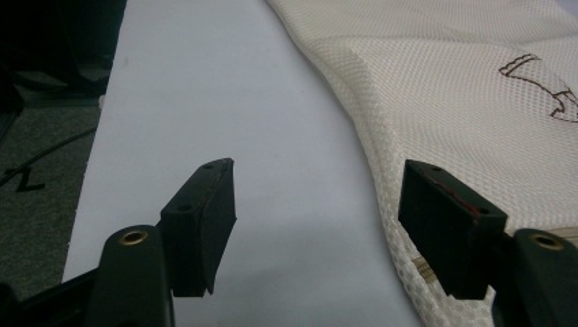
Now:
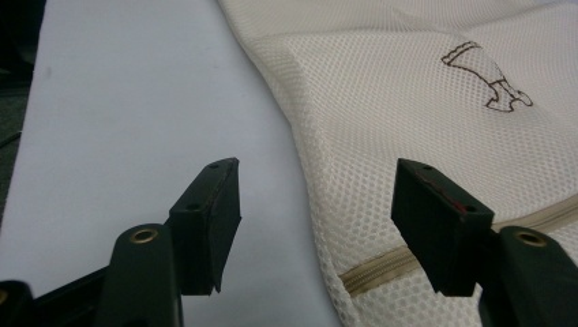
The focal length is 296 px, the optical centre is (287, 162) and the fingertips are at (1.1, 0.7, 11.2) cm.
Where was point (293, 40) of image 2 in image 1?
[355, 42]
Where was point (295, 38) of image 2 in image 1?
[356, 41]
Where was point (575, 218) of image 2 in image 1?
out of view
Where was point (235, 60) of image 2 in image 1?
[293, 60]
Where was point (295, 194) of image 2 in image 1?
[363, 191]
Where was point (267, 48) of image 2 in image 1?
[330, 47]
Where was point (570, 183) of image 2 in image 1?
out of view
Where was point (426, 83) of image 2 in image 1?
[486, 91]
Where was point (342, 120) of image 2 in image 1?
[407, 119]
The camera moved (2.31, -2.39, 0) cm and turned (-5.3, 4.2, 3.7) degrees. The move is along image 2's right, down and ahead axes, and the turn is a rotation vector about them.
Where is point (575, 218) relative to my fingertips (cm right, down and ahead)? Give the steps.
Same point in image 1: out of view, so can't triangulate
Depth: about 17.4 cm
Right of the camera: about 17.1 cm
Down from the camera: about 3.3 cm
Offset = (right, down, depth) - fingertips = (17.1, 3.3, 17.4) - (1.1, 0.7, 11.2) = (16.0, 2.6, 6.2) cm
Would closing now pinch that exact spot? no
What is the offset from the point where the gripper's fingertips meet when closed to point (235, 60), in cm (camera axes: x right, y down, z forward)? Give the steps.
Same point in image 1: (293, 60)
Lens distortion: small
Without the rotation = (293, 60) rotated by (5.3, -4.2, -3.7) degrees = (263, 29)
Shift in y = 29 - 60 = -31 px
Pixels from centre = 29 - 162 = -133 px
Depth = (focal length * move down - pixels from centre * move ahead) / shift = (296 * (-2.39) - (-133) * 0) / (-31) = (-707.44 - 0) / (-31) = -707.44 / (-31) = 22.8 cm
Right of the camera = (x - centre x) * depth / focal length = (235 - 287) * 22.8 / 296 = -4.0 cm
Down from the camera = (y - centre y) * depth / focal length = (60 - 162) * 22.8 / 296 = -7.9 cm
Offset = (right, down, depth) - fingertips = (-4.0, -7.9, 22.8) - (1.1, 0.7, 11.2) = (-5.1, -8.6, 11.6) cm
Would closing now pinch that exact spot? no
